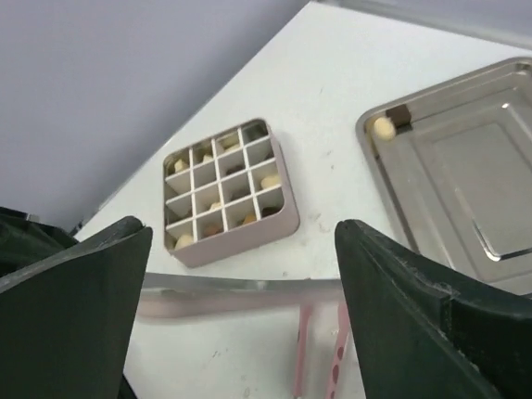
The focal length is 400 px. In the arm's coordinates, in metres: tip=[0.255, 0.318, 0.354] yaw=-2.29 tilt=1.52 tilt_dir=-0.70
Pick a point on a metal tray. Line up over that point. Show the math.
Metal tray: at (510, 178)
Spot straight below the gripper: (382, 383)
Offset right in the image: about 0.189 m
Offset up in the image: about 0.203 m
Image right, in the arm's axes = (cos(yaw), sin(yaw)) = (cos(-2.29), sin(-2.29)) = (-0.659, -0.752)
Image up, in the arm's axes = (-sin(yaw), cos(yaw)) = (0.752, -0.659)
Move = offset right * image right + offset up * image up = 0.189 * (-0.659, -0.752) + 0.203 * (0.752, -0.659) = (0.028, -0.276) m
Goal = tip + move = (0.255, 0.318) + (0.028, -0.276) = (0.283, 0.042) m
Distance to move = sqrt(0.028^2 + (-0.276)^2) = 0.277 m
Lined up to begin with (within 0.02 m)? 0.277 >= 0.02, so no
